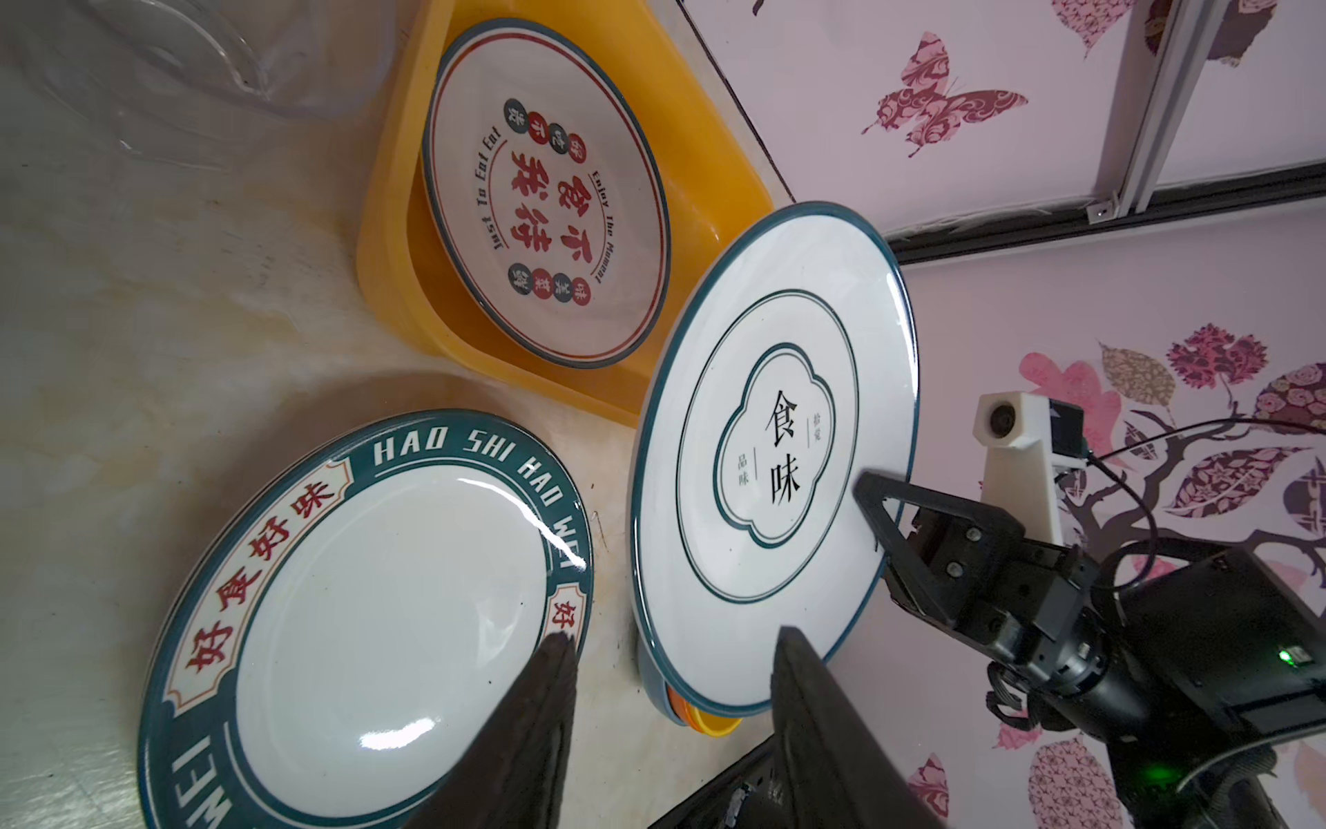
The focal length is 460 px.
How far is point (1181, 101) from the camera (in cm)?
51.7
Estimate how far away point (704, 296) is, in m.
0.149
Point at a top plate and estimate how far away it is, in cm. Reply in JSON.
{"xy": [789, 375], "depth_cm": 20.6}
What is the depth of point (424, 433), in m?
0.222
